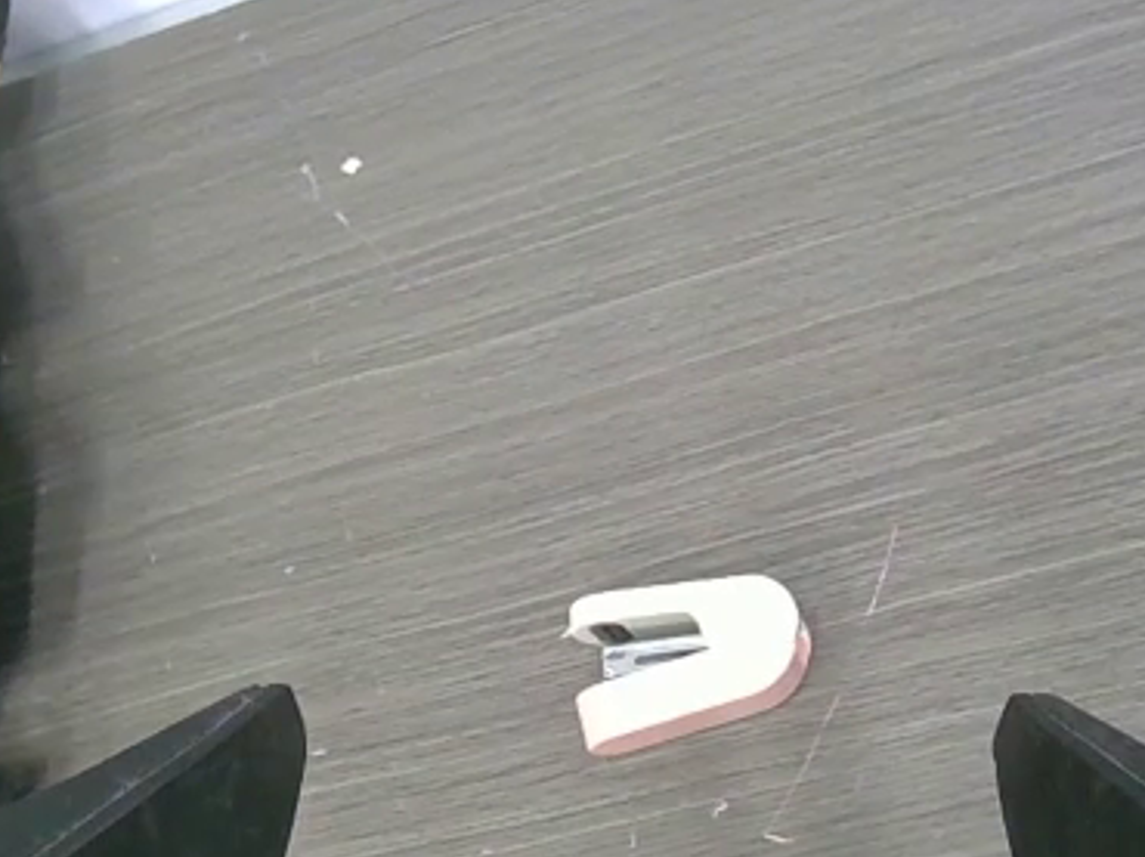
- Does this frame include the stapler? True or false?
= True
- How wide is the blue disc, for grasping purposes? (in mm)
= Not visible
